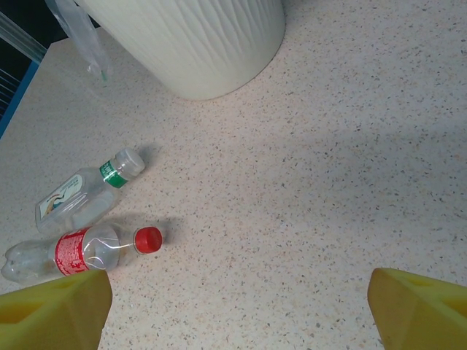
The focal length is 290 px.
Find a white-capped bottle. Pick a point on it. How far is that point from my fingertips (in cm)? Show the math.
Where the fingertips would meet: pixel (238, 283), depth ≈ 9.3 cm
White-capped bottle: pixel (75, 205), depth ≈ 38.5 cm
Ahead = object depth - fingertip depth = 38.5 - 9.3 = 29.2 cm
Right of the fingertips ≈ -21.8 cm
Down from the fingertips ≈ 0.4 cm
Total distance = sqrt(ahead^2 + right^2 + down^2) = sqrt(29.2^2 + (-21.8)^2 + 0.4^2) = 36.4 cm
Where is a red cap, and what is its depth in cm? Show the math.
Location: (148, 237)
Opposite edges: (135, 240), (162, 240)
Size in pixels = 162 - 135 = 27 px
Real size ≈ 3.1 cm
Depth = focal length * real size / size in pixels = 290 * 3.1 / 27 = 33.3 cm
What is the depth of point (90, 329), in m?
0.081
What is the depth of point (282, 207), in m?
0.314
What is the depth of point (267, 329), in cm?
27.1
